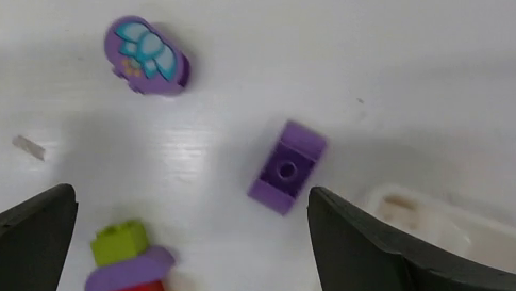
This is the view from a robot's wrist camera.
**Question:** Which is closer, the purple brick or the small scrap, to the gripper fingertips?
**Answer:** Looks like the purple brick.

